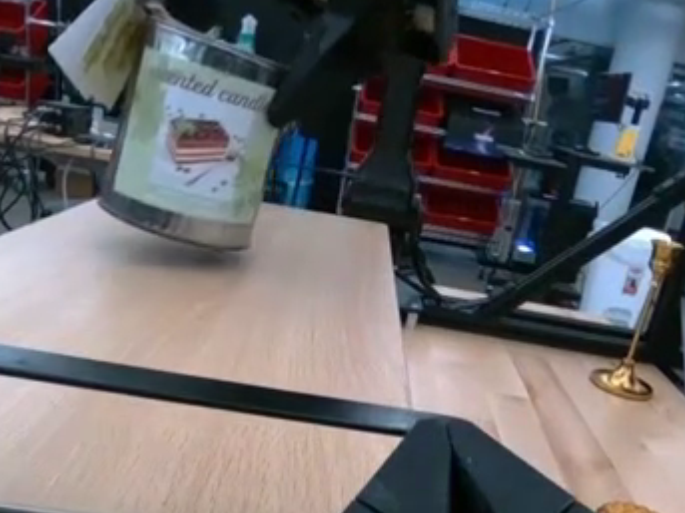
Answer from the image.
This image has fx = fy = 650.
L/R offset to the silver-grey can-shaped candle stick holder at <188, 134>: Left by 0.101 meters.
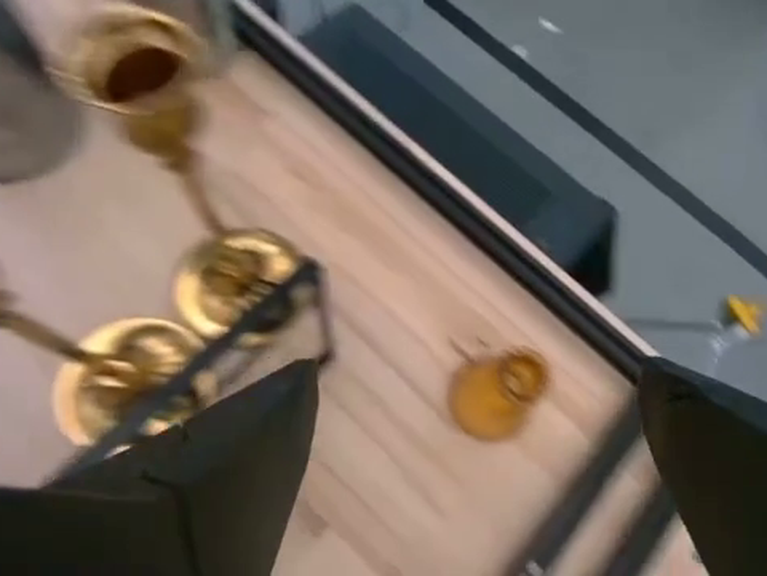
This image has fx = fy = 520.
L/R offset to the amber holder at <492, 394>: Right by 0.032 meters.
